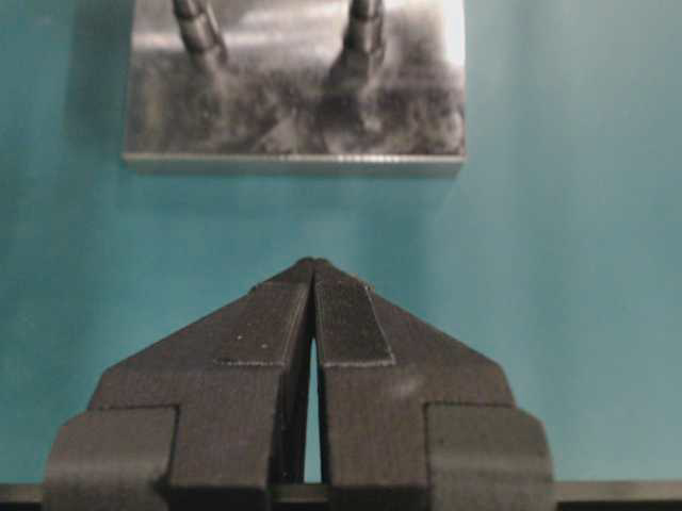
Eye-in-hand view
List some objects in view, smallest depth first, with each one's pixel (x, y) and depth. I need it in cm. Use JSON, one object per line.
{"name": "metal rod", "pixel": [364, 34], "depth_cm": 27.5}
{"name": "metal rod", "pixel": [200, 34], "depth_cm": 28.3}
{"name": "silver metal plate", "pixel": [278, 95], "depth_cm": 30.3}

